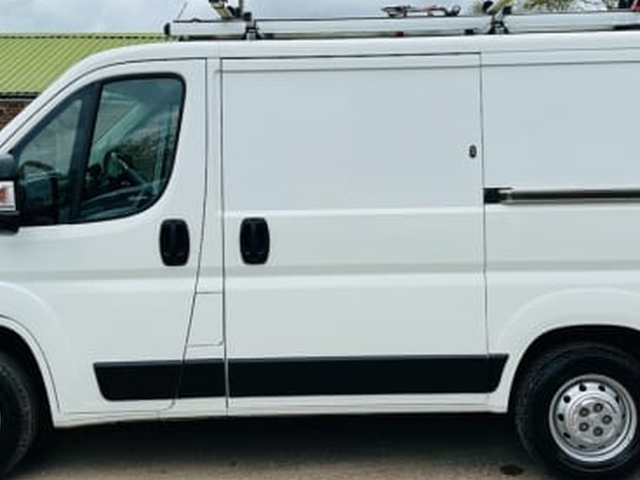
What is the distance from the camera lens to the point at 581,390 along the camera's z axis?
4738 millimetres

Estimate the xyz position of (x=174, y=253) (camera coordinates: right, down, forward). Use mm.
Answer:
(-703, 61, 4585)

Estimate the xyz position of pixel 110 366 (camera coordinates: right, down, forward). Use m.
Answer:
(-1.02, 0.61, 4.66)

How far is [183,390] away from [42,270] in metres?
0.90

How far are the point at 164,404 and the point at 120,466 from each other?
70 centimetres

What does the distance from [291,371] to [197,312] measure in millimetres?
543

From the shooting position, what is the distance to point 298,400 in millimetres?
4736

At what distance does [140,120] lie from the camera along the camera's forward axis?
467 centimetres

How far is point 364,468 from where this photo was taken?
5.10m

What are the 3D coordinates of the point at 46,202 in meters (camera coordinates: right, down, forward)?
(-1.34, -0.18, 4.63)

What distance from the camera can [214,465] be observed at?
5192mm

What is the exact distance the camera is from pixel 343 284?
462 cm

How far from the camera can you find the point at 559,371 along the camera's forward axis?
4.69 meters

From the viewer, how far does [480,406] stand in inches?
187

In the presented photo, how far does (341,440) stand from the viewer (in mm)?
5596

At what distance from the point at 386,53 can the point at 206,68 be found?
90 cm

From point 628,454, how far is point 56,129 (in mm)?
3270

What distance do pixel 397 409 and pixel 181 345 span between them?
3.65ft
